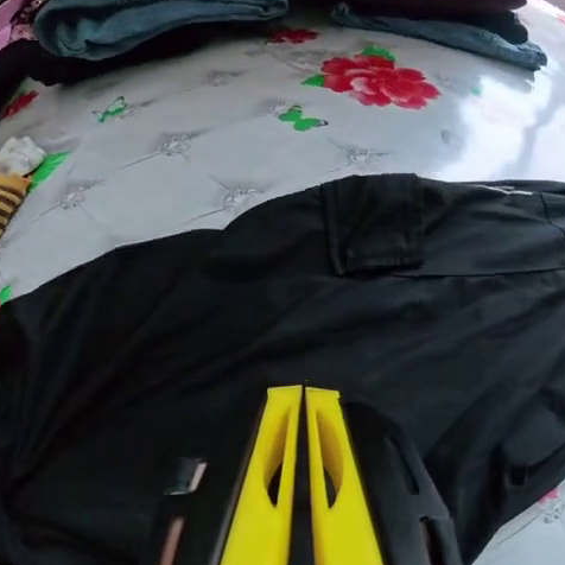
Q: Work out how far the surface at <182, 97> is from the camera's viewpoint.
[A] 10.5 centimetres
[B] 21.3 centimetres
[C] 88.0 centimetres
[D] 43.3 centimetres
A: [D]
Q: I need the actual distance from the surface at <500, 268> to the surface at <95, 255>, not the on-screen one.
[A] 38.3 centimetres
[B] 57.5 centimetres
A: [A]
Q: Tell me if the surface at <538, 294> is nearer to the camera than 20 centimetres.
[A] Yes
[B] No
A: [B]
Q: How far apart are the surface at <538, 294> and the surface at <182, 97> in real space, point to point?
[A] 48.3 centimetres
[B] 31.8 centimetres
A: [A]
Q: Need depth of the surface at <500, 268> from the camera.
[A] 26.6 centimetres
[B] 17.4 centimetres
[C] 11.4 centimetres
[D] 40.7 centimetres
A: [A]
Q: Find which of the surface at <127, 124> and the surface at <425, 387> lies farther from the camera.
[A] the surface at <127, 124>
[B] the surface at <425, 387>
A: [A]
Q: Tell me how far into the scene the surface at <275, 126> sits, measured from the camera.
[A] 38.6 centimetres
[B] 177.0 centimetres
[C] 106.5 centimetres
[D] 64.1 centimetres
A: [A]
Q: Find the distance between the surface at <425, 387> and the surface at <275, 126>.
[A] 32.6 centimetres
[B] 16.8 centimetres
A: [A]
